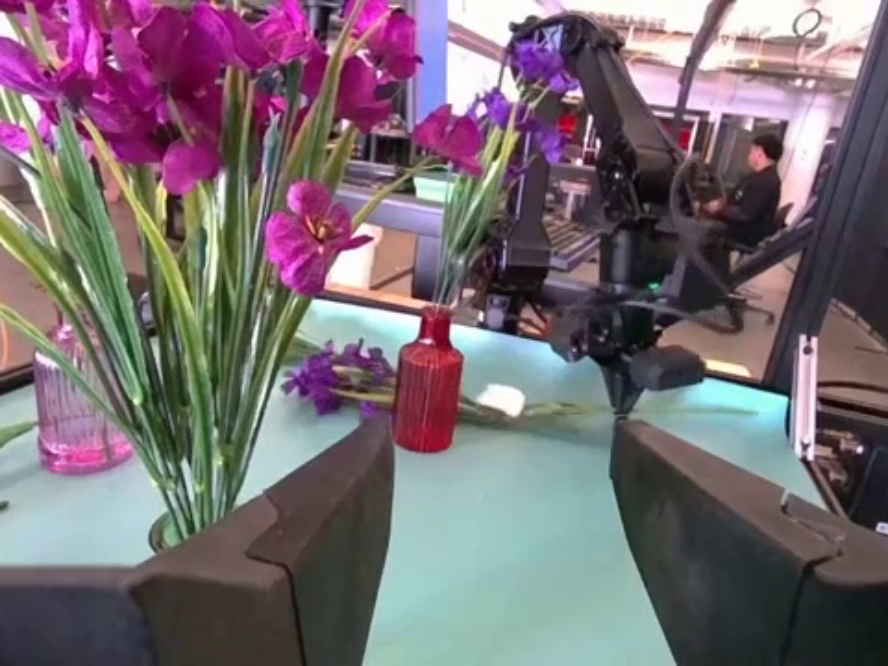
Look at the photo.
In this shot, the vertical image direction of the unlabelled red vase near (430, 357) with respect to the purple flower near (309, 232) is down.
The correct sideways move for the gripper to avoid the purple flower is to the right.
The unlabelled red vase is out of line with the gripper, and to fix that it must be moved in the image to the right.
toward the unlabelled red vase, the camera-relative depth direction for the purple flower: farther
